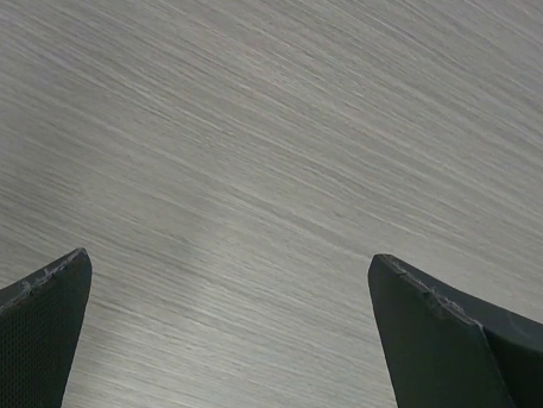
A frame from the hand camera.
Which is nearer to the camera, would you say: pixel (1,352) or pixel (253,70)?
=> Pixel (1,352).
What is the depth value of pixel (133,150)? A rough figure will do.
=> 33 centimeters.
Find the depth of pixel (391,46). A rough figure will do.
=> 41 centimeters.
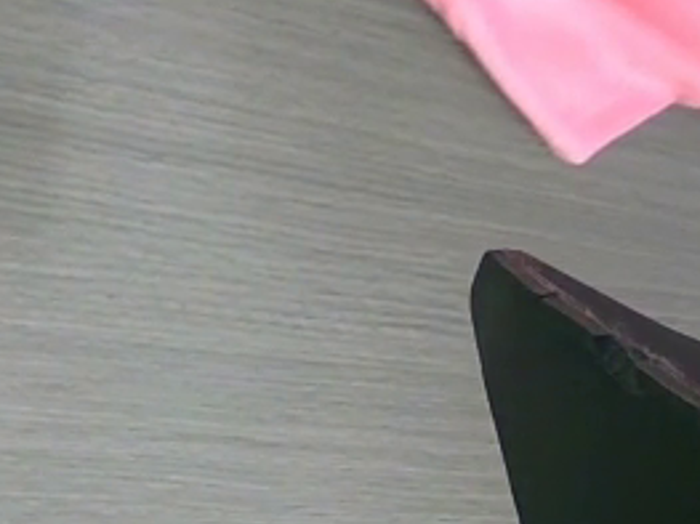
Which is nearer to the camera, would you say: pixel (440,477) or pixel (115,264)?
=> Pixel (115,264).
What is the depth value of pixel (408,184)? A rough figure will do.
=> 37 centimeters.
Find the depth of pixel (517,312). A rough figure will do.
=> 14 centimeters.
